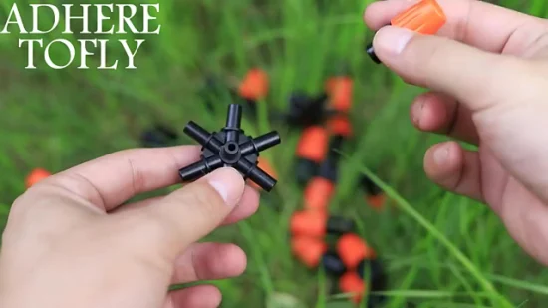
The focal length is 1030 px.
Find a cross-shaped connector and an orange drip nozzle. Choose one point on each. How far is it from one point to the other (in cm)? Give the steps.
Cross-shaped connector: at (230, 150), depth ≈ 41.6 cm
Orange drip nozzle: at (318, 193), depth ≈ 53.9 cm
Offset in the image plane ≈ 4.7 cm
Depth offset = 53.9 - 41.6 = 12.3 cm
Distance = √(offset in the image plane² + depth offset²) = √(4.7² + 12.3²) = 13.2 cm
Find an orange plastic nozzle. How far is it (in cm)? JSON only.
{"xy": [353, 250], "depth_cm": 51.9}
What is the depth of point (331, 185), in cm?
54.3
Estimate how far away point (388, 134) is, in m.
0.548
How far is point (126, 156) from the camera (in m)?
0.429
